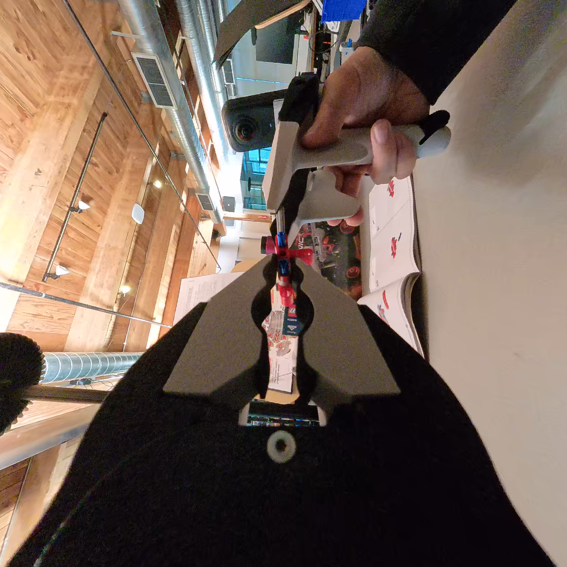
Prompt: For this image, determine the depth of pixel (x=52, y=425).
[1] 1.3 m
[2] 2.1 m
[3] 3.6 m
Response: 2

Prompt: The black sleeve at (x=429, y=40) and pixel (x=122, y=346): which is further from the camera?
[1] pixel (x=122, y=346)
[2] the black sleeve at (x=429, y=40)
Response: 1

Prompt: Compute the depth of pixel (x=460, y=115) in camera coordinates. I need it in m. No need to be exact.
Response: 0.2 m

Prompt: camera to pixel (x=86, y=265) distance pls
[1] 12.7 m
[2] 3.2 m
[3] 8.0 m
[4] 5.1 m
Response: 2

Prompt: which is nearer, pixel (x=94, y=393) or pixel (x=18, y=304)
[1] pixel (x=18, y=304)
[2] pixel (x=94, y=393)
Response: 2

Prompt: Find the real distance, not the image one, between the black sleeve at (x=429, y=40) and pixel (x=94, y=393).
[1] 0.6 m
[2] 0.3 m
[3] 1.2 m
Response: 3

